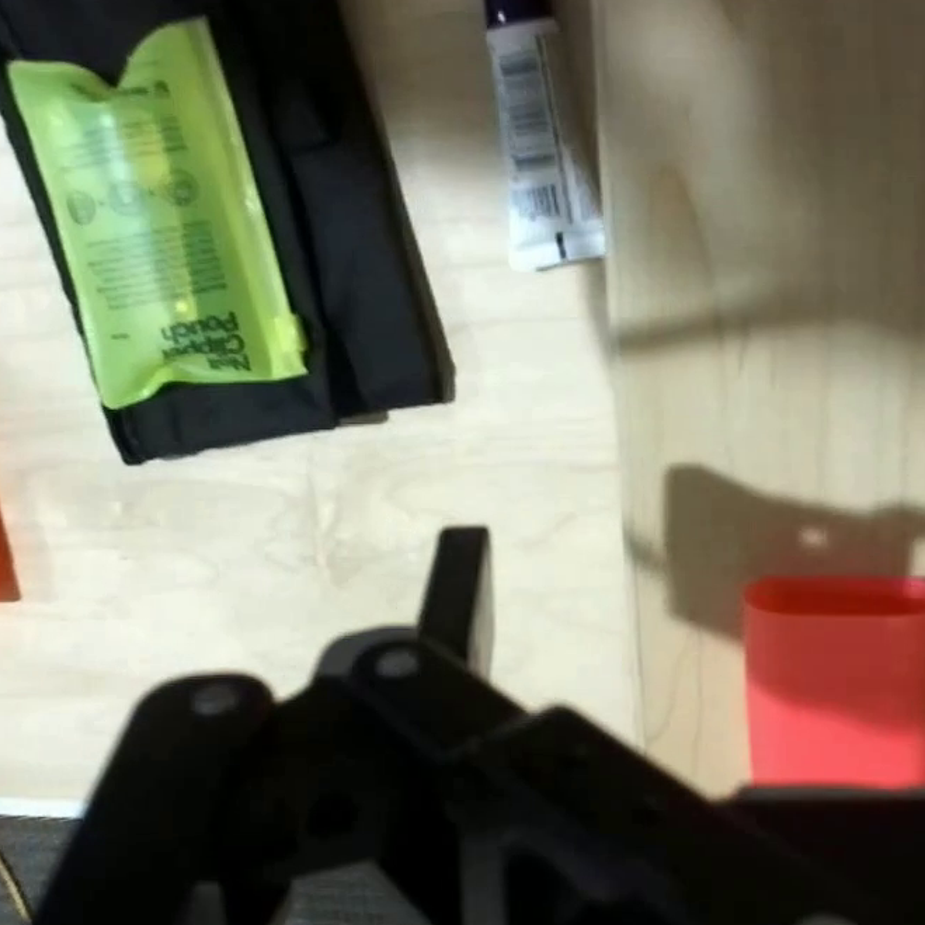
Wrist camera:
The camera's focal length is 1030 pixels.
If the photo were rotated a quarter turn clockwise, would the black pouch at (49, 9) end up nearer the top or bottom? top
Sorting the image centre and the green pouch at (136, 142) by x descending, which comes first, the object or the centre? the centre
